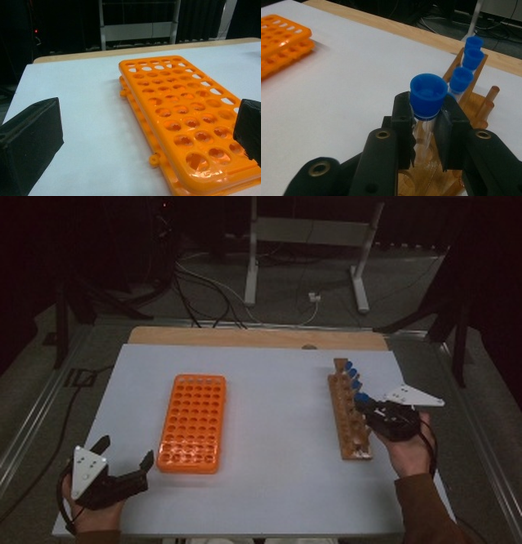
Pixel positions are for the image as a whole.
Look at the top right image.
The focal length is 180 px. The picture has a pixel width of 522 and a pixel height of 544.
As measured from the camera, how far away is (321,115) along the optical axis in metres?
0.270

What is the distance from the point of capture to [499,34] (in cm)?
164.5

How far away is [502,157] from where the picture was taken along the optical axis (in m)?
0.055

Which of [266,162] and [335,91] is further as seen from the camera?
[335,91]

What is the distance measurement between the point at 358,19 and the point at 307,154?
423 mm

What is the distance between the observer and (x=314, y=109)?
0.278 meters

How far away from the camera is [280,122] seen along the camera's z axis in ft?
0.864

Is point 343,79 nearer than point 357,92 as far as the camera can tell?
No

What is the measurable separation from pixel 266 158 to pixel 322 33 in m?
0.308

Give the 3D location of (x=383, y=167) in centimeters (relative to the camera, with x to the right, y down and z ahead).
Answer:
(-0.2, 2.1, 5.4)

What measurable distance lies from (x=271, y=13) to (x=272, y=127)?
41.0 centimetres

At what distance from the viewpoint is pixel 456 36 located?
1.653 m

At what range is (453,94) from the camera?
14.6 centimetres

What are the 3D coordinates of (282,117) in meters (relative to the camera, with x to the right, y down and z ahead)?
(-0.158, 0.028, 0.270)

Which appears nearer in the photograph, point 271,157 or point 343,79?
point 271,157

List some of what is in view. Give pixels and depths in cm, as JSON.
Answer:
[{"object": "wooden test tube rack", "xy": [472, 101], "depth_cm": 25.9}, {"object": "blue cap", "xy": [428, 96], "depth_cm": 8.6}]

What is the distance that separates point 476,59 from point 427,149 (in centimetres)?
9.5

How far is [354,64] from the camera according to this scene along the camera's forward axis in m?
0.353
